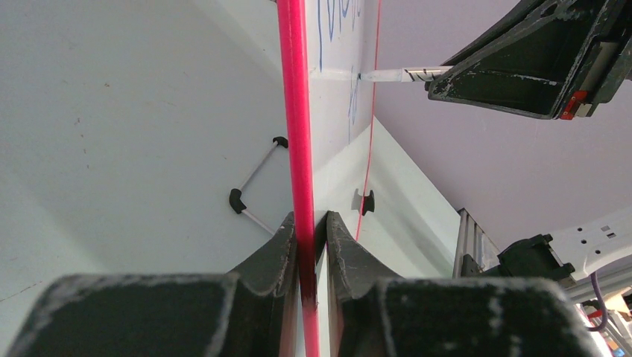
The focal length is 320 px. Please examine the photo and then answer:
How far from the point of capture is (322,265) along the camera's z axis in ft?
0.415

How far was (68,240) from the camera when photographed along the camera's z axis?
20.5cm

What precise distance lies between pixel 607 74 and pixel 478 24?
1.837ft

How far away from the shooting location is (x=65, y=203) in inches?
8.53

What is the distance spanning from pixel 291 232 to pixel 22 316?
17.0cm

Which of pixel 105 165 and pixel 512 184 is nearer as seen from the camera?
pixel 105 165

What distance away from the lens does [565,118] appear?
0.211 m

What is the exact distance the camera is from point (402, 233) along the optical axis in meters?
0.515

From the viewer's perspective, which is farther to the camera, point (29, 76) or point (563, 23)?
point (29, 76)

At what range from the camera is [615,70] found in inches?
7.34

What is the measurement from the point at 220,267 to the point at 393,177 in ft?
1.432

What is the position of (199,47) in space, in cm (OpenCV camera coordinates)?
(-16.5, -18.2, 44.1)

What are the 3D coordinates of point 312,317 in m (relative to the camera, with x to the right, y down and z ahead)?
(-0.002, 0.054, 0.124)

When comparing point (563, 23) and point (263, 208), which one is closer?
point (563, 23)

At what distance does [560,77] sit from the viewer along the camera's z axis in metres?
0.201

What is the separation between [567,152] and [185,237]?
75.6 cm

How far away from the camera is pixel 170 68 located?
1.218ft
